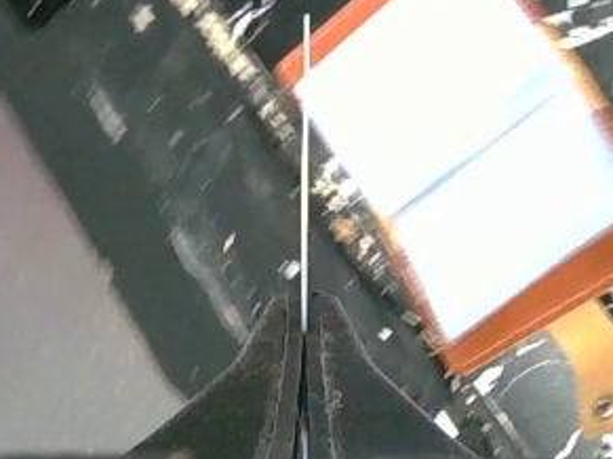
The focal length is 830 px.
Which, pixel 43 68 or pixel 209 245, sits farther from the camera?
pixel 43 68

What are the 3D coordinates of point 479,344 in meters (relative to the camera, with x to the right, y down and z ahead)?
(0.066, 0.043, 0.314)

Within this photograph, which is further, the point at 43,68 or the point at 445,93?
the point at 43,68

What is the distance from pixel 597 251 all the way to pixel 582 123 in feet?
0.159

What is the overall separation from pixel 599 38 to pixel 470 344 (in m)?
0.126

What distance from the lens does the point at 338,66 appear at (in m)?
0.352

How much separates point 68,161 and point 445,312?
23.0 cm

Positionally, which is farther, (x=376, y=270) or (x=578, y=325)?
(x=376, y=270)

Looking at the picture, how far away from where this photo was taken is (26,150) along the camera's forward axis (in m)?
0.456

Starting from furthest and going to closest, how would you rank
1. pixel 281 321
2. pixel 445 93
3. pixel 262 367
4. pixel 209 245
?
1. pixel 209 245
2. pixel 445 93
3. pixel 281 321
4. pixel 262 367

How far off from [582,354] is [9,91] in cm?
33.2

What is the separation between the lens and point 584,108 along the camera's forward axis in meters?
0.301

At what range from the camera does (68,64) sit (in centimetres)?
43.7

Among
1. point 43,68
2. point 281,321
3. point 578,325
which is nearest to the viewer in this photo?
point 281,321

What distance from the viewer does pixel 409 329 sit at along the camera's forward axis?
36.3 centimetres

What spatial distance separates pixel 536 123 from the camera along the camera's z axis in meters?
0.314

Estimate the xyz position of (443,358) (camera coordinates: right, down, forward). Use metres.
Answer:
(0.059, 0.055, 0.356)

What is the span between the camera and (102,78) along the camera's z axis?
428 mm

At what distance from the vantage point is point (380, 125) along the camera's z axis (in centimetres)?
34.5

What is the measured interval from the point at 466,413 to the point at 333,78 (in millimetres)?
153

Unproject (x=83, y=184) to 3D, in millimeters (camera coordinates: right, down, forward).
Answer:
(-118, -24, 439)

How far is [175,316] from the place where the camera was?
416 mm

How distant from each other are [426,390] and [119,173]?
0.625 ft
